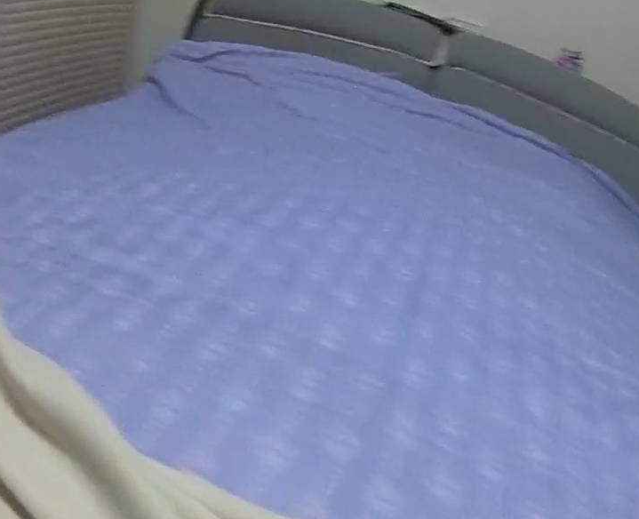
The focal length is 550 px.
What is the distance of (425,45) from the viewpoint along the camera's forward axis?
192.6 cm

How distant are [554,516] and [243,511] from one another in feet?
1.01

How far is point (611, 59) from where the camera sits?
6.305 feet

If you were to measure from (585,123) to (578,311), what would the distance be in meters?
1.20

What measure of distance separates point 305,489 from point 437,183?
937 millimetres

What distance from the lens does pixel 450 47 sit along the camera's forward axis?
193.5 centimetres

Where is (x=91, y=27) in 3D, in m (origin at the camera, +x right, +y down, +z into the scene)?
(-0.945, -1.071, 2.125)

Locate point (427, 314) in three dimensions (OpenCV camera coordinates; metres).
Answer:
(0.143, 0.070, 0.728)

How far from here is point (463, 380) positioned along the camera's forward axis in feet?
2.03

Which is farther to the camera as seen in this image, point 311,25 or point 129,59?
point 129,59

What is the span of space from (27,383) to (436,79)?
1762mm

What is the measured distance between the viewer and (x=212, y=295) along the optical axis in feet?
2.13

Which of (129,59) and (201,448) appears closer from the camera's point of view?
(201,448)

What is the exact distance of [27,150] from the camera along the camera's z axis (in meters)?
0.96

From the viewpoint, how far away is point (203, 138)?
118.1cm

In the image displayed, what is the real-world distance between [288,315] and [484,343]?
0.867 feet

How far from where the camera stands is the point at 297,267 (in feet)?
2.46

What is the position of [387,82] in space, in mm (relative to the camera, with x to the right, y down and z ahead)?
(217, -589, 1737)

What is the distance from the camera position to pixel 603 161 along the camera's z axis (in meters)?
1.77

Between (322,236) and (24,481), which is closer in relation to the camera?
(24,481)

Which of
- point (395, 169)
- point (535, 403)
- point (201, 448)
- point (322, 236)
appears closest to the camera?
point (201, 448)

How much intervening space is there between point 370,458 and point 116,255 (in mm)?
417

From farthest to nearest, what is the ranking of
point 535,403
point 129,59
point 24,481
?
1. point 129,59
2. point 535,403
3. point 24,481
